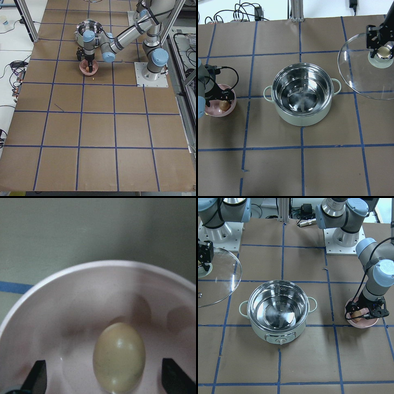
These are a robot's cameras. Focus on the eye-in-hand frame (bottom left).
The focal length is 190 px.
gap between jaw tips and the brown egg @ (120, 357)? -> 2.3 cm
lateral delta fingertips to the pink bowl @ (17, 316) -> Left: 5.7 cm
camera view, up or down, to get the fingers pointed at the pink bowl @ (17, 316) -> Up
